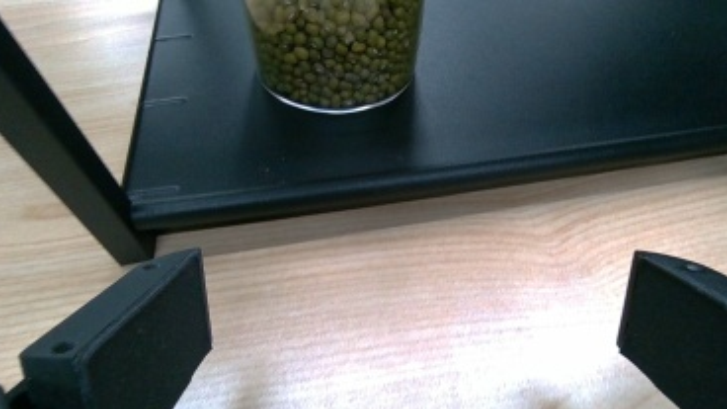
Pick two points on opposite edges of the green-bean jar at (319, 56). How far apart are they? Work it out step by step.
True size ≈ 5.7 cm
Endpoints: (257, 56), (415, 56)
Size in the image = 415 - 257 = 158 px
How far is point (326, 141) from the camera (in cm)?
15.0
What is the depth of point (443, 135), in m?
0.153
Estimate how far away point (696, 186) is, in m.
0.151
